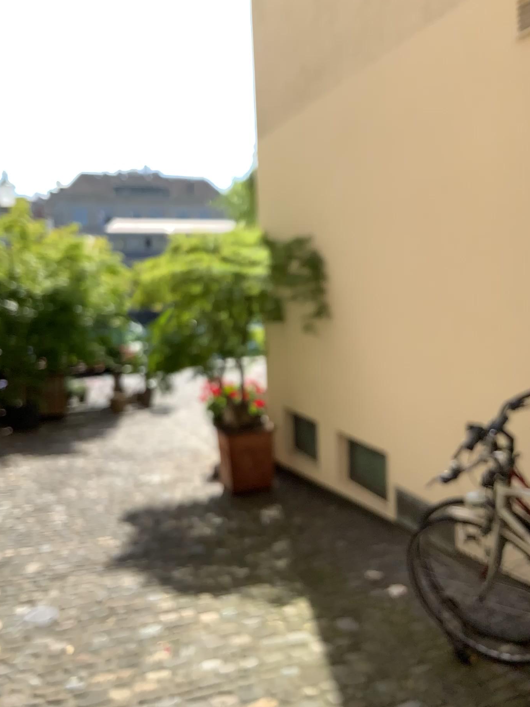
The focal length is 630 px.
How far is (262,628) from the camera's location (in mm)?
3019

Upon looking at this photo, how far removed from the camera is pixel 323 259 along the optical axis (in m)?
4.89

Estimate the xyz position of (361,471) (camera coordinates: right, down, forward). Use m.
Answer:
(0.70, 0.86, 4.64)

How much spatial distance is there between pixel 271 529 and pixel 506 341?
2.23 metres

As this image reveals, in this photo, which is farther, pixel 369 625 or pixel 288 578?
pixel 288 578

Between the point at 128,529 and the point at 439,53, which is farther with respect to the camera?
the point at 128,529

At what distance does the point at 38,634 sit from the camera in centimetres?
308

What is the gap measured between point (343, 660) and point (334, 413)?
244cm

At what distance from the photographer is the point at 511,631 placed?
2.45 meters

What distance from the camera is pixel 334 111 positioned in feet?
15.0

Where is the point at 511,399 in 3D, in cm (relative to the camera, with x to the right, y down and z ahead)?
(121, 22, 309)

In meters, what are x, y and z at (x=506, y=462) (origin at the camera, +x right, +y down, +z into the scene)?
(0.88, 0.40, 2.32)

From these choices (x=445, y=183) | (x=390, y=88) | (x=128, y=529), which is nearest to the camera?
(x=445, y=183)

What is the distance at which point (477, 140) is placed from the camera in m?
3.19

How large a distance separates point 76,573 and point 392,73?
3586mm

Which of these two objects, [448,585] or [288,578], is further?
[288,578]

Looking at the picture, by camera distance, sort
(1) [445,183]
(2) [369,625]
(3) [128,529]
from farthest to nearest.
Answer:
1. (3) [128,529]
2. (1) [445,183]
3. (2) [369,625]

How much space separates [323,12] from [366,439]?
3.13m

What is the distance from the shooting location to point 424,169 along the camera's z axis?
11.9 feet

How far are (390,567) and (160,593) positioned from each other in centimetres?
131

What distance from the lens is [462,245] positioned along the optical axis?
3359 mm

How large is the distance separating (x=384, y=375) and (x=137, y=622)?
2.15 m

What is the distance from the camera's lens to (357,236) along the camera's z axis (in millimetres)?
4394
